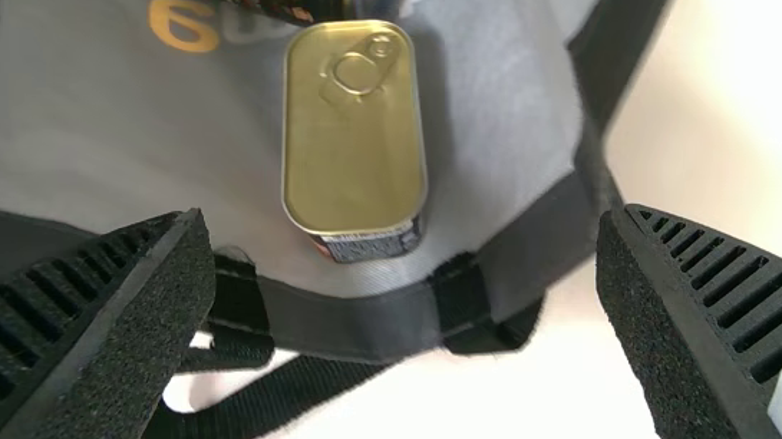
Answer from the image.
Q: How much does the tin measure along its longest side in centimetres? Just the number.
A: 10.7
Q: How far does the camera sit from the tin in centimetres? Just the number.
A: 23.3
Q: Let's figure out how wide the tin is. Report lengths in centimetres. Just the number.
A: 5.8
